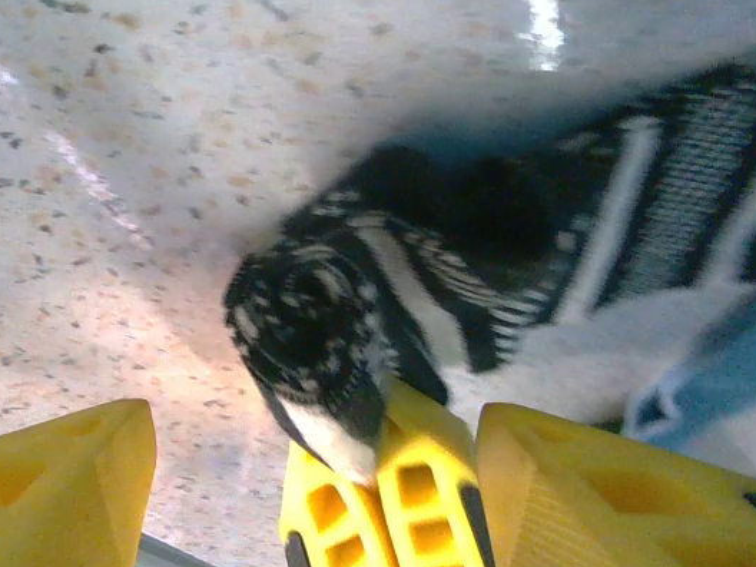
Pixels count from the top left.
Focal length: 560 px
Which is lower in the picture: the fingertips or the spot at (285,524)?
The spot at (285,524) is lower in the picture.

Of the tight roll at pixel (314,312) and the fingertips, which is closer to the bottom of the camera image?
The fingertips are closer to the bottom edge than the tight roll at pixel (314,312).

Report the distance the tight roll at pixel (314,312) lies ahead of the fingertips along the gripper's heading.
3.2 cm in the pointing direction.

